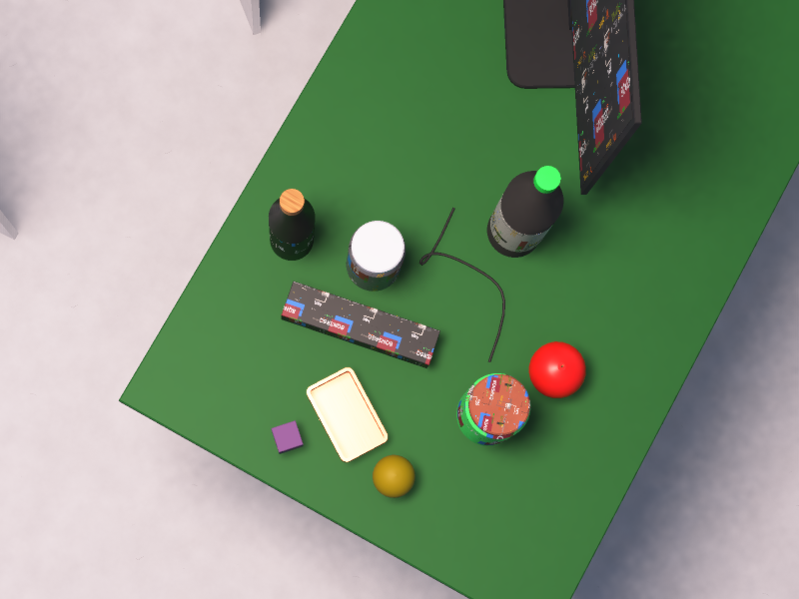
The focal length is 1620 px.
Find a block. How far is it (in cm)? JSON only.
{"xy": [287, 437], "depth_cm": 214.1}
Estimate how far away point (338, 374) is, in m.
2.173
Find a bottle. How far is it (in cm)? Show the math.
Location: (525, 212)
Opposite edges: (503, 193), (550, 227)
Size in pixels = √((550 − 503)² + (227 − 193)²) = 58 px
Real size ≈ 7.3 cm
Distance from the camera = focal length × real size ÷ size in pixels = 1620 × 7.3 ÷ 58 = 203.9 cm
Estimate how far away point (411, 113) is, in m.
2.262
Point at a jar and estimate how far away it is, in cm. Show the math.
Location: (376, 256)
Opposite edges: (349, 249), (401, 262)
Size in pixels = √((401 − 349)² + (262 − 249)²) = 54 px
Real size ≈ 6.9 cm
Distance from the camera = focal length × real size ÷ size in pixels = 1620 × 6.9 ÷ 54 = 207.0 cm
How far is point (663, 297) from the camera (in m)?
2.242
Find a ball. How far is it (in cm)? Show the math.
Location: (394, 476)
Opposite edges: (394, 455), (394, 497)
Size in pixels = 497 − 455 = 42 px
Real size ≈ 5.5 cm
Distance from the camera = focal length × real size ÷ size in pixels = 1620 × 5.5 ÷ 42 = 212.1 cm
